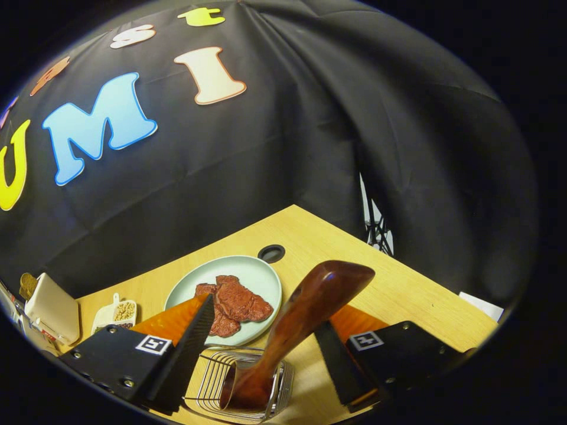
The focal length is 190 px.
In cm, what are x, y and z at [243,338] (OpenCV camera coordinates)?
(-4.3, 17.8, 18.3)

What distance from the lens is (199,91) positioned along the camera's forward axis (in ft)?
1.335

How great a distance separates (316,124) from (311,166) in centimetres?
15.7

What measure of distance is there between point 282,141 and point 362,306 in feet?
1.704

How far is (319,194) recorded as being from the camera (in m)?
0.609

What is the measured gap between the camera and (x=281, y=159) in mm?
558

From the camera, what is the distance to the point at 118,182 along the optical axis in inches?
14.14

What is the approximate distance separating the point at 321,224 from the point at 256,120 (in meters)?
0.382

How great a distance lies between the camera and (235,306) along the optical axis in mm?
224

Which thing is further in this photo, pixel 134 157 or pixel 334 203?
pixel 334 203

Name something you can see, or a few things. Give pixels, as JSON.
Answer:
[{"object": "wooden spoon", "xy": [302, 319]}, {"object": "wire holder", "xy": [212, 380]}]

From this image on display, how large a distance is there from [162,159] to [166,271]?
1.094ft

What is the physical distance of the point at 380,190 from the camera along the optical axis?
1.800 ft

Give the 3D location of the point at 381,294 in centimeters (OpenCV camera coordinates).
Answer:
(13.8, 12.4, 21.2)

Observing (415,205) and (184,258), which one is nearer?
(184,258)

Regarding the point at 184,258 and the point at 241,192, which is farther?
the point at 241,192

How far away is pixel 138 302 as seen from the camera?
0.885 ft

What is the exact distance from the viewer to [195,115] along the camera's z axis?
0.426 metres
